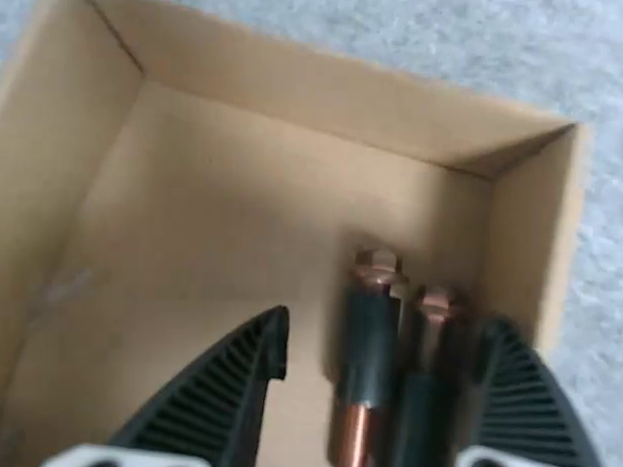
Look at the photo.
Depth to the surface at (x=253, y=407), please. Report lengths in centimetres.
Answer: 9.8 cm.
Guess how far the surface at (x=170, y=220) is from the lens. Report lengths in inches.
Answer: 6.4 in.
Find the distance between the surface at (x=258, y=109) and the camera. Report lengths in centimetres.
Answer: 16.9 cm.
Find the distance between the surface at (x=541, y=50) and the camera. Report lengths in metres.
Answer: 0.179 m.
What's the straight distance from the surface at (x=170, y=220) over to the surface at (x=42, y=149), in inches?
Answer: 1.7 in.
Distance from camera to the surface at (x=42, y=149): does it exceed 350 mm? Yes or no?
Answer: No.
